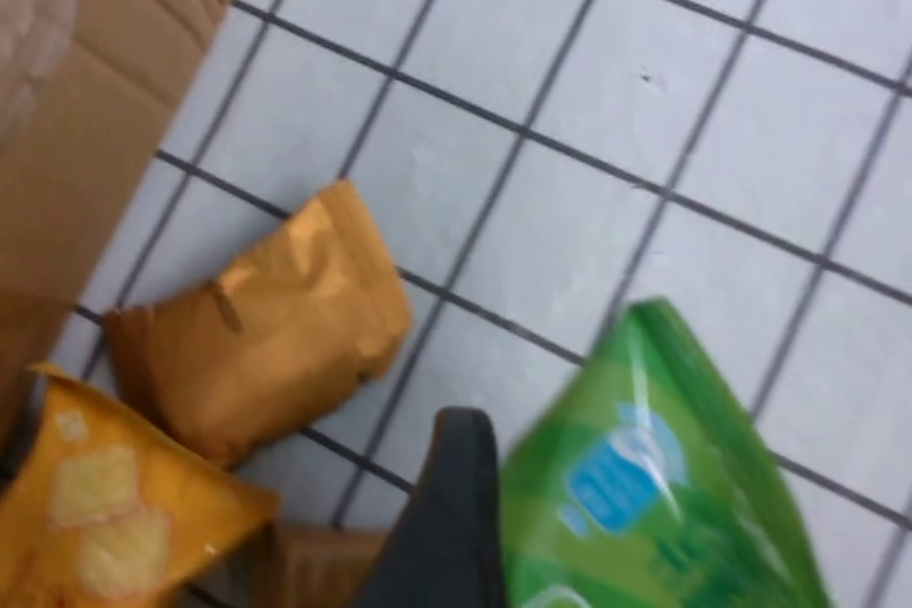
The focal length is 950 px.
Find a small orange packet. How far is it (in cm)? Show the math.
Location: (238, 361)
Endpoints: (225, 270), (313, 421)
Apparent span = √((313 − 225)² + (421 − 270)²) = 175 px
True span ≈ 4.2 cm
Distance = focal length × true span ÷ apparent span = 950 × 4.2 ÷ 175 = 22.8 cm
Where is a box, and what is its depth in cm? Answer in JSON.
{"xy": [2, 252], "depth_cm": 20.7}
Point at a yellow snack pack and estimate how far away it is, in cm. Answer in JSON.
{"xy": [114, 513], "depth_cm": 22.3}
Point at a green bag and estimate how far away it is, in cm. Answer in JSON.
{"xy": [646, 497], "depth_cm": 13.6}
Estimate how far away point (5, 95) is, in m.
0.180
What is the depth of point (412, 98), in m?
0.252
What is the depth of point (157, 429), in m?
0.227
